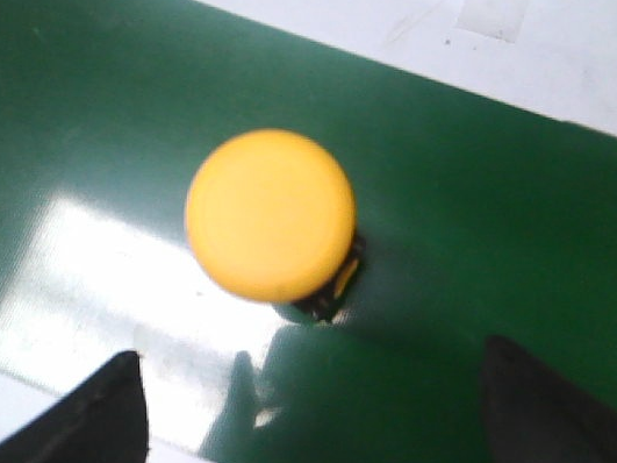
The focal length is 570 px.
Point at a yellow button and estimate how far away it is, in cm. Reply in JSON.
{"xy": [271, 215], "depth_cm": 10.8}
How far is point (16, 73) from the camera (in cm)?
21.2
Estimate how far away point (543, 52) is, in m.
0.275
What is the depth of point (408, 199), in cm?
19.7
